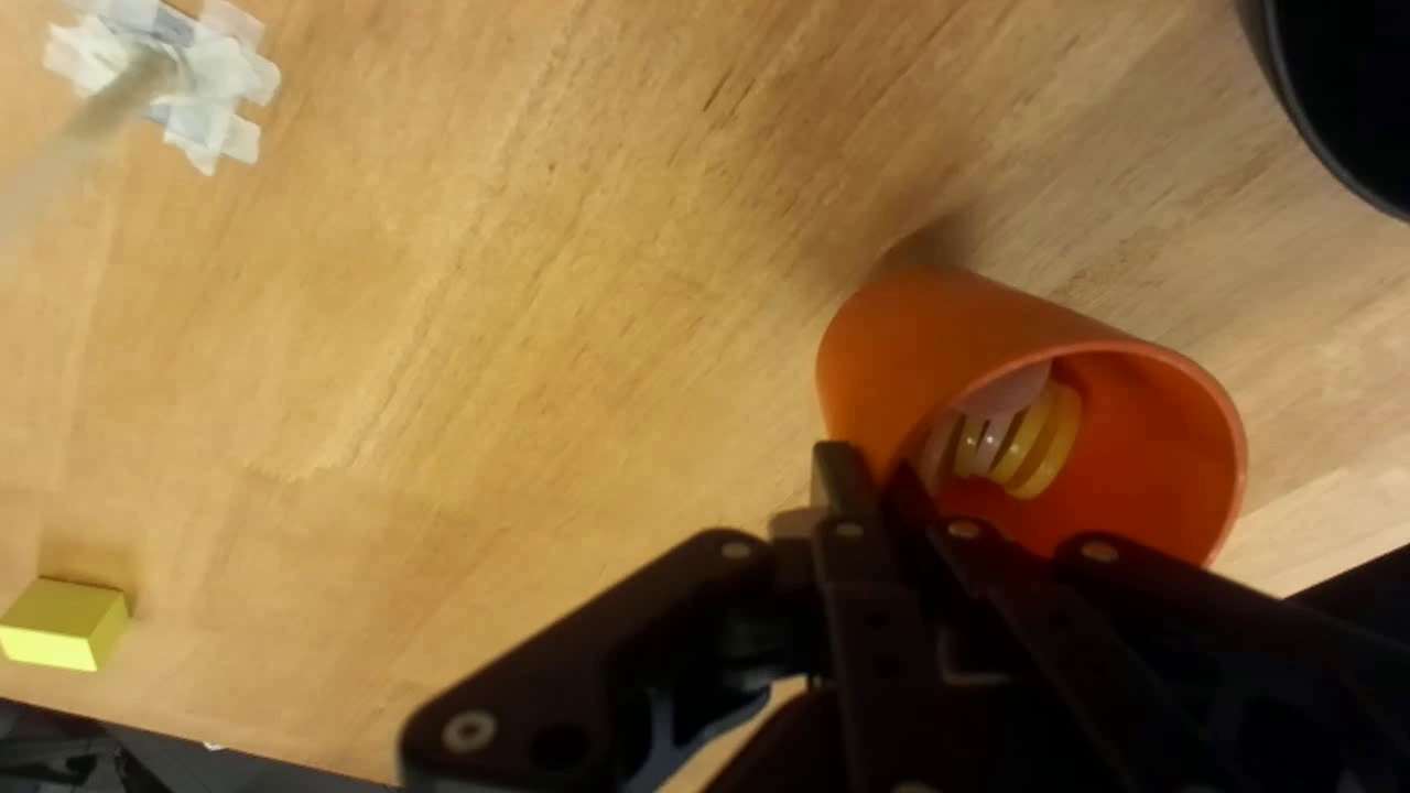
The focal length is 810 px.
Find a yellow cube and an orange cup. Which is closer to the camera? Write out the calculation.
Yellow cube: at (66, 620), depth ≈ 34.0 cm
Orange cup: at (937, 328), depth ≈ 17.0 cm
Compare the depths: 17.0 < 34.0
Closer: orange cup
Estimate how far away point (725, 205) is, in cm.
22.2
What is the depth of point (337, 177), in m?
0.22
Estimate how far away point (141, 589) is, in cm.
36.1
